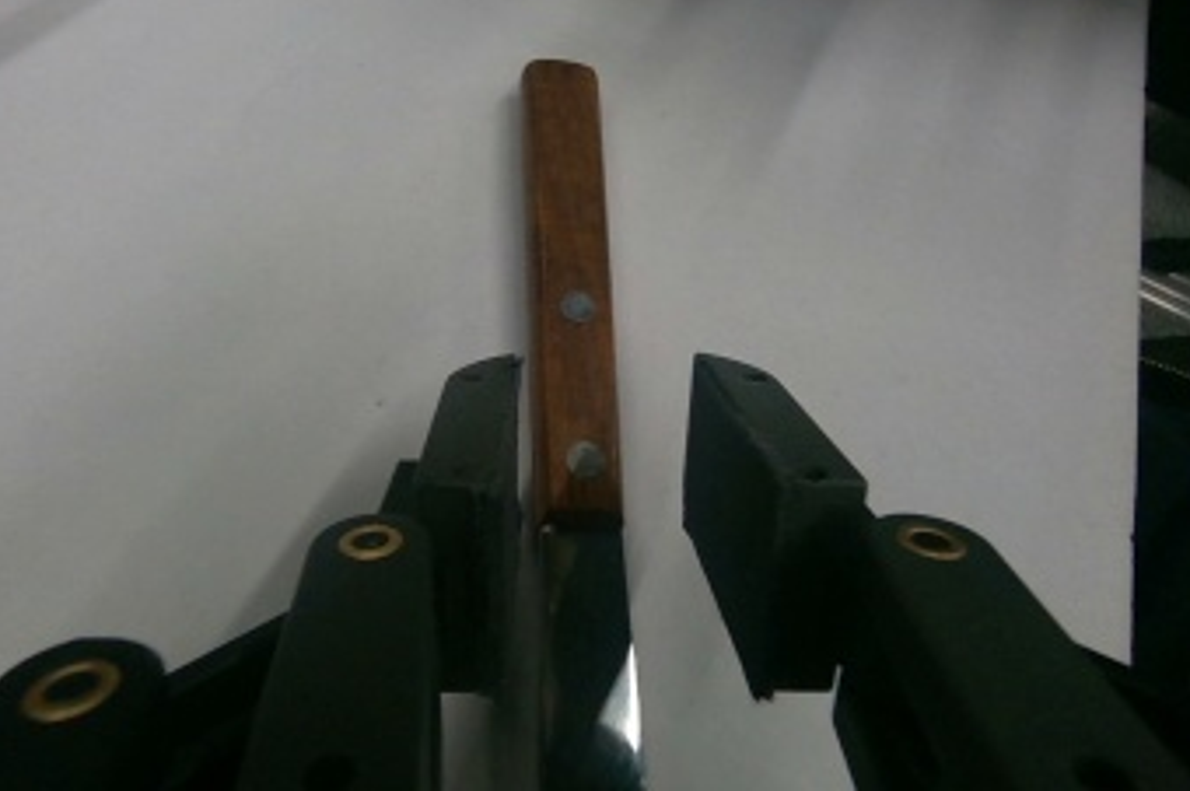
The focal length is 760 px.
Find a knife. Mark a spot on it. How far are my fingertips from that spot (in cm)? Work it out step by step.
Where the fingertips would meet: at (600, 421), depth: about 11.4 cm
Knife: at (589, 684), depth: about 8.5 cm
Ahead = object depth - fingertip depth = 8.5 - 11.4 = -2.9 cm
Right of the fingertips: about -0.3 cm
Down from the fingertips: about 2.8 cm
Straight-line distance = sqrt(ahead^2 + right^2 + down^2) = sqrt((-2.9)^2 + (-0.3)^2 + 2.8^2) = 4.0 cm
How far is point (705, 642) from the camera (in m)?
0.12
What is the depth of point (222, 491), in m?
0.12
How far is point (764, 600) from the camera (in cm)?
7.4
